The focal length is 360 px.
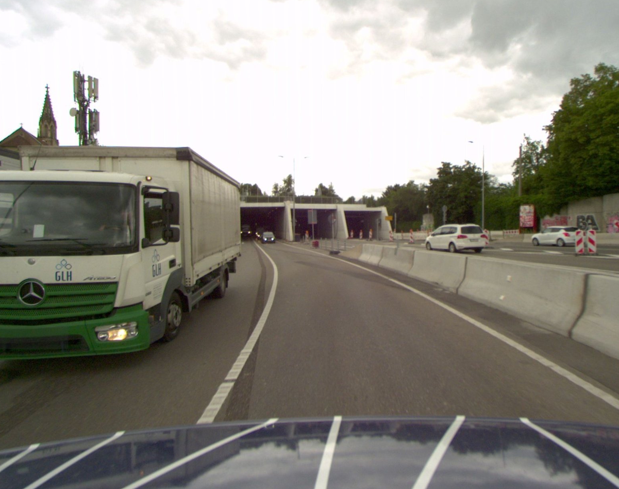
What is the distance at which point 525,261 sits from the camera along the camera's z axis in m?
15.4

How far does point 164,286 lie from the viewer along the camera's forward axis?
222 inches

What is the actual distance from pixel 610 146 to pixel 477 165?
20.0 meters

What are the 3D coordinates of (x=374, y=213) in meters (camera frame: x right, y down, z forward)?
(14.32, -6.69, 77.94)

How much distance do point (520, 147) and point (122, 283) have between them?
73.0 m

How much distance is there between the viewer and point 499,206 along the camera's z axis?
150ft

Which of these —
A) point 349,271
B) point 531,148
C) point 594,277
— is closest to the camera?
point 594,277

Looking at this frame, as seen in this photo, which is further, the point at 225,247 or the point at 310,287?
the point at 310,287

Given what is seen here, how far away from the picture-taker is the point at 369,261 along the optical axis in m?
16.5

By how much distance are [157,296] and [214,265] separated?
2754 mm

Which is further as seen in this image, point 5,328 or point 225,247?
point 225,247

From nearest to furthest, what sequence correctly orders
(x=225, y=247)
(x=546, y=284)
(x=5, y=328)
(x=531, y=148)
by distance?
(x=5, y=328)
(x=546, y=284)
(x=225, y=247)
(x=531, y=148)

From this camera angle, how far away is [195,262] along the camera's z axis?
20.6 feet

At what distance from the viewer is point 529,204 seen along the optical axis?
41718 mm

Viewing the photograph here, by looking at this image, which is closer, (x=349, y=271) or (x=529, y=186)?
(x=349, y=271)

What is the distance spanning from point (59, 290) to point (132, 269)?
2.55ft

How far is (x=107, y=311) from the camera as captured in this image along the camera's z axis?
4.45 m

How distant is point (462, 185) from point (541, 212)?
38.6 feet

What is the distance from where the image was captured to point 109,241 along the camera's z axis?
16.5 feet

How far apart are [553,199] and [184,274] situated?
41.2 m

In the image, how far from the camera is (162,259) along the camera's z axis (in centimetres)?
533

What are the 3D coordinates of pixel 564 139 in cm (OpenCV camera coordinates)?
(2272, -936, 3028)

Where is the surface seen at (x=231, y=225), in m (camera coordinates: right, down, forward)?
(-2.02, -0.51, 9.73)
